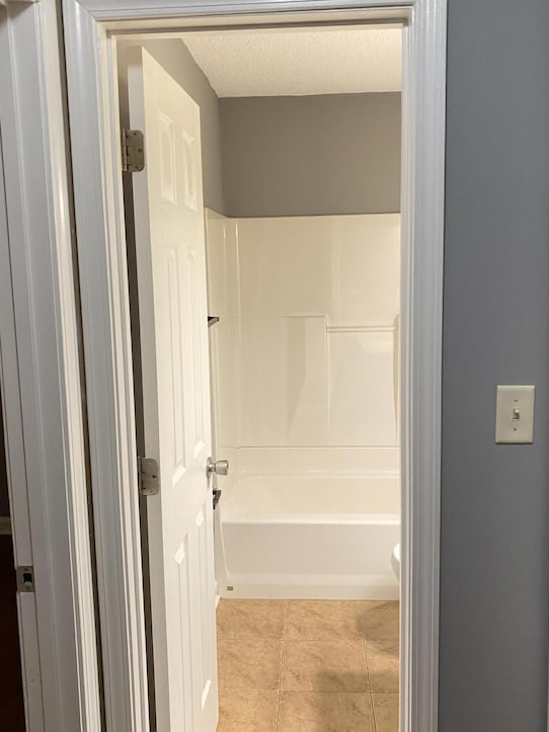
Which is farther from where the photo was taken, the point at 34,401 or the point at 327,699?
the point at 327,699

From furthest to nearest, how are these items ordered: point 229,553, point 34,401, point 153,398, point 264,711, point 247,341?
point 247,341 → point 229,553 → point 264,711 → point 153,398 → point 34,401

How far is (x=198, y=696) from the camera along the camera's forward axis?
82.0 inches

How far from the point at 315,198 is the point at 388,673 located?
8.13 ft

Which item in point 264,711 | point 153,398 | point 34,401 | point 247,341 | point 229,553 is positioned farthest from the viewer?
point 247,341

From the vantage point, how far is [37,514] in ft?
4.53

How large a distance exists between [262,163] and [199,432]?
2.22m

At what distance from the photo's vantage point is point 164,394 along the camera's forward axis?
1.72 metres

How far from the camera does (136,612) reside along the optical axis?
1.54 metres

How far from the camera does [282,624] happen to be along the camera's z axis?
312 cm

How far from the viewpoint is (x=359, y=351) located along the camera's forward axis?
3.94m

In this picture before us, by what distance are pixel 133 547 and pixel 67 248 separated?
67cm

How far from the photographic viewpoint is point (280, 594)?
3.35 metres

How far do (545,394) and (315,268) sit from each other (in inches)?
101

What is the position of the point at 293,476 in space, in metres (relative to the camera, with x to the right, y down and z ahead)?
(0.11, 0.65, 3.99)

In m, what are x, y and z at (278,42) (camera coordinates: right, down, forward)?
(0.01, -1.33, 2.78)

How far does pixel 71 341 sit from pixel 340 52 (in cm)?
219

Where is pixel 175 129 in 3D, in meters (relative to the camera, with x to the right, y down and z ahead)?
(-0.27, -0.66, 1.87)

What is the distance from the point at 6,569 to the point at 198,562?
2.05 m

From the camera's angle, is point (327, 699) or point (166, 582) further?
point (327, 699)

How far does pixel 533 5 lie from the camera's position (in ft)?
4.36

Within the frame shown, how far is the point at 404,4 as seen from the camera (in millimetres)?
1325

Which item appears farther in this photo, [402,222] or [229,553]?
[229,553]
